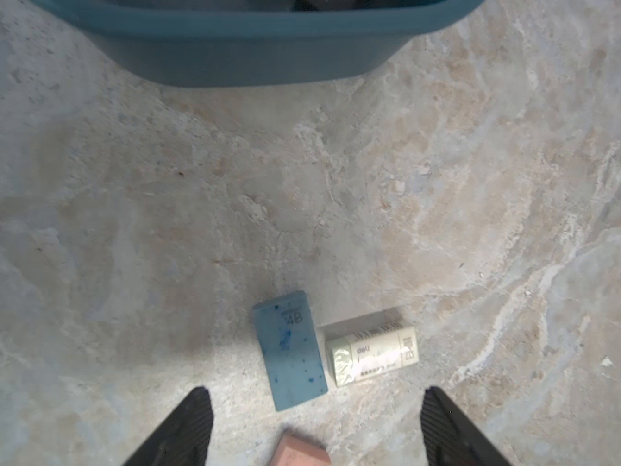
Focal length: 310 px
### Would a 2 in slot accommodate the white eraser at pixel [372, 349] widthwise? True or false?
true

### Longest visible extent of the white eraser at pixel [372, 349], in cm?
4.4 cm, roughly.

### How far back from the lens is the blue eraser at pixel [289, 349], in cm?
Its depth is about 13.8 cm.

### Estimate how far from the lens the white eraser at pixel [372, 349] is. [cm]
The camera is 14.5 cm from the white eraser at pixel [372, 349].

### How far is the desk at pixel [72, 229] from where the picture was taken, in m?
The camera is 0.127 m from the desk at pixel [72, 229].

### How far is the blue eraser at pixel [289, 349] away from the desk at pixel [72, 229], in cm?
Somewhere around 10.1 cm.

